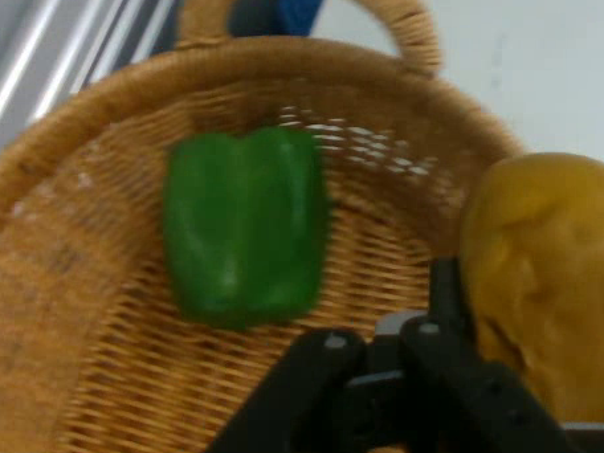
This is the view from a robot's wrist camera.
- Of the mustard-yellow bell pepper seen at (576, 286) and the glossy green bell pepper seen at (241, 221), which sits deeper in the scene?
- the glossy green bell pepper
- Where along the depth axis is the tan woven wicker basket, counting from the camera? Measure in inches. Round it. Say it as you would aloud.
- fourteen inches
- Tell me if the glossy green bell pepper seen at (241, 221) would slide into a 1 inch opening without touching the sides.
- no
